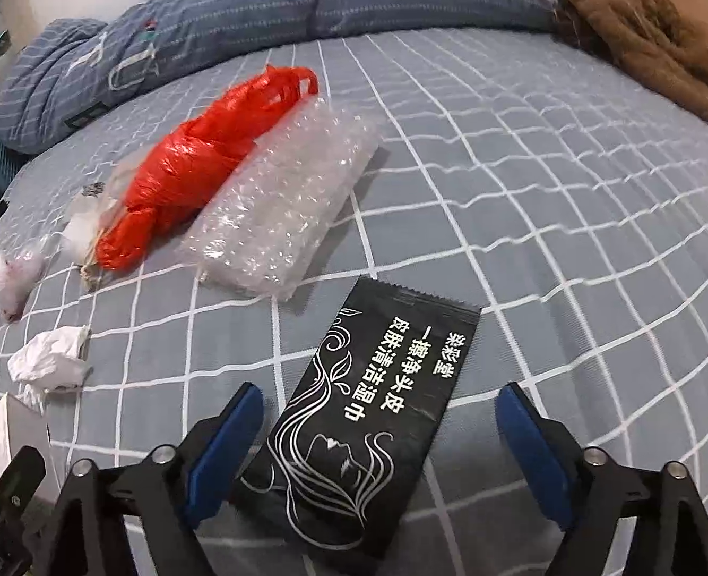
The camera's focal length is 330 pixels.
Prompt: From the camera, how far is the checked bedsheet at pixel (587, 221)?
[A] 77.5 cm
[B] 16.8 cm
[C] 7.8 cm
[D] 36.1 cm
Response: [B] 16.8 cm

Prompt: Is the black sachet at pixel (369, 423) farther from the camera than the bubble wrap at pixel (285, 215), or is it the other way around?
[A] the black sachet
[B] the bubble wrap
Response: [B] the bubble wrap

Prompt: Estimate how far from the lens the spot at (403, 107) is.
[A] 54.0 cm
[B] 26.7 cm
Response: [B] 26.7 cm

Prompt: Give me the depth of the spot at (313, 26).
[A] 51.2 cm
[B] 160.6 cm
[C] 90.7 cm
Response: [A] 51.2 cm

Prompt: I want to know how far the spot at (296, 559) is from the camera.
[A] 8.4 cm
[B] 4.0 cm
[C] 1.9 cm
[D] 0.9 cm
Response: [A] 8.4 cm

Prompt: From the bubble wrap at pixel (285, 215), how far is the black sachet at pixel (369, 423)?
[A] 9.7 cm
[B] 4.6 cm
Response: [A] 9.7 cm

